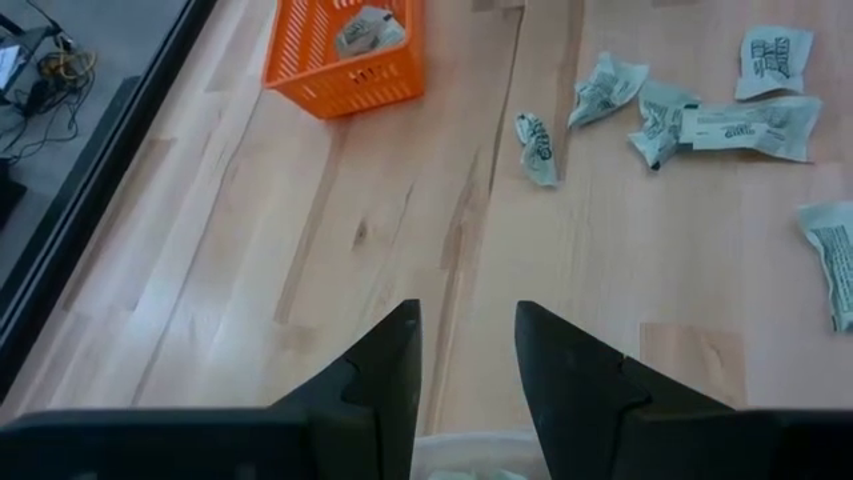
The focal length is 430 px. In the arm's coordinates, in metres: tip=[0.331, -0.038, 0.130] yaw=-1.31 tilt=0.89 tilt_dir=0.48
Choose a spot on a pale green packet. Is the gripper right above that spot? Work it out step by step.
Pale green packet: pixel (664, 99)
Spot straight below the gripper: (517, 401)
Gap right in the picture ≈ 0.104 m
Gap up in the picture ≈ 0.161 m
Picture right, in the arm's axes = (cos(yaw), sin(yaw)) = (cos(-1.31), sin(-1.31)) = (0.258, -0.966)
Picture up, in the arm's axes = (-sin(yaw), cos(yaw)) = (0.966, 0.258)
Move = gap right × picture right + gap up × picture up = 0.104 × (0.258, -0.966) + 0.161 × (0.966, 0.258) = (0.182, -0.059) m
Goal = tip + move = (0.331, -0.038) + (0.182, -0.059) = (0.513, -0.097) m
Distance to move = √(0.182² + (-0.059)²) = 0.191 m
Lined up (within 0.02 m)? 0.191 ≥ 0.02, so no
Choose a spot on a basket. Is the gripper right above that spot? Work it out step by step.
Basket: pixel (336, 87)
Spot straight below the gripper: (517, 401)
Gap right in the picture ≈ -0.101 m
Gap up in the picture ≈ 0.207 m
Picture right, in the arm's axes = (cos(yaw), sin(yaw)) = (cos(-1.31), sin(-1.31)) = (0.258, -0.966)
Picture up, in the arm's axes = (-sin(yaw), cos(yaw)) = (0.966, 0.258)
Move = gap right × picture right + gap up × picture up = -0.101 × (0.258, -0.966) + 0.207 × (0.966, 0.258) = (0.174, 0.151) m
Goal = tip + move = (0.331, -0.038) + (0.174, 0.151) = (0.505, 0.113) m
Distance to move = √(0.174² + 0.151²) = 0.230 m
Lined up (within 0.02 m)? 0.230 ≥ 0.02, so no
